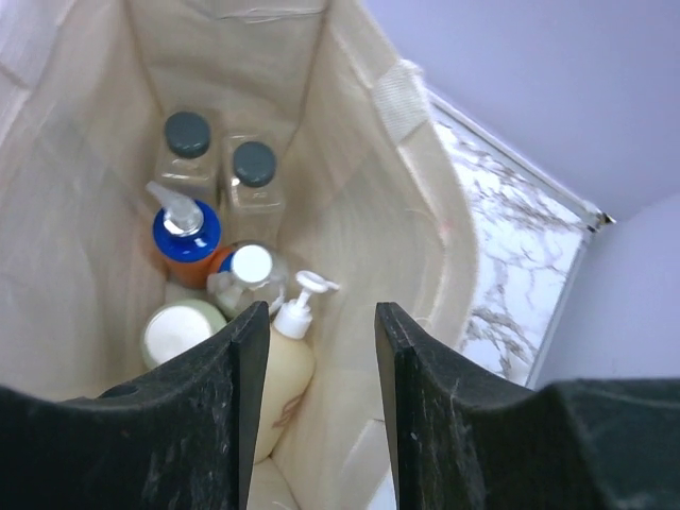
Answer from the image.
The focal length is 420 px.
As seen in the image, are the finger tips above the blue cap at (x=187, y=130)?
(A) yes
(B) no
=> B
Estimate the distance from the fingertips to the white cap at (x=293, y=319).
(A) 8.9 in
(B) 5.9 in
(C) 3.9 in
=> A
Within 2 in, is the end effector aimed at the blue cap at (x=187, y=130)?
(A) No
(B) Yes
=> A
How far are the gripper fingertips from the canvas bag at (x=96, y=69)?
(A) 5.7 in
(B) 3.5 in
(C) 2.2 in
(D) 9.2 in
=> D
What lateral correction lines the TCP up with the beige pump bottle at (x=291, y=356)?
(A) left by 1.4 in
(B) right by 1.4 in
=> A
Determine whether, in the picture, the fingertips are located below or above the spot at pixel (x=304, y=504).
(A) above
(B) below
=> A
